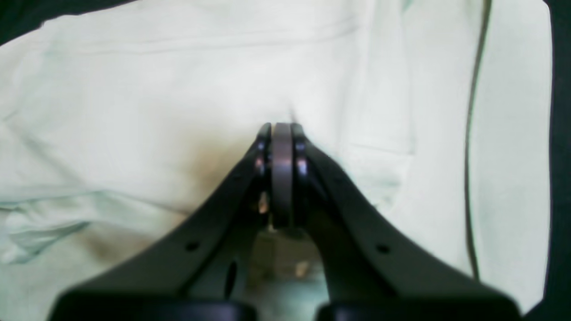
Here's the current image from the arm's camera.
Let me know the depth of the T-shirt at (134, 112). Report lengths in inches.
5.9 in
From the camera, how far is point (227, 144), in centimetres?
14.6 cm
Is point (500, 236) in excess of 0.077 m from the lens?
Yes
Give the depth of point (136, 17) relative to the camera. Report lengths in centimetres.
15.3 cm
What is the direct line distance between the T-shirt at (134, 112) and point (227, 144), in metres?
0.061 m
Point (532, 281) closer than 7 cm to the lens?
No
